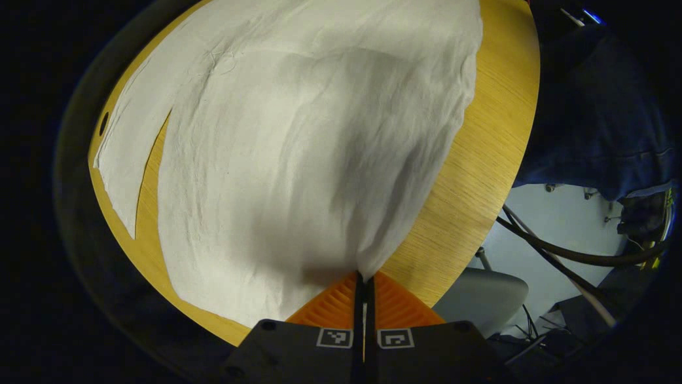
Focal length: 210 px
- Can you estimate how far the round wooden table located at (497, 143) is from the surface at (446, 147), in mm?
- ~49 mm
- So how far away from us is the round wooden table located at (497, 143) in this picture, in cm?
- ~12.4 cm
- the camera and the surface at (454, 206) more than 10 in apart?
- nope
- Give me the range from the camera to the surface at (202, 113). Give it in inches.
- ~5.2 in
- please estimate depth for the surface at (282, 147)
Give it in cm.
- ~13.3 cm
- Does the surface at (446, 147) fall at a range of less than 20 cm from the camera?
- yep
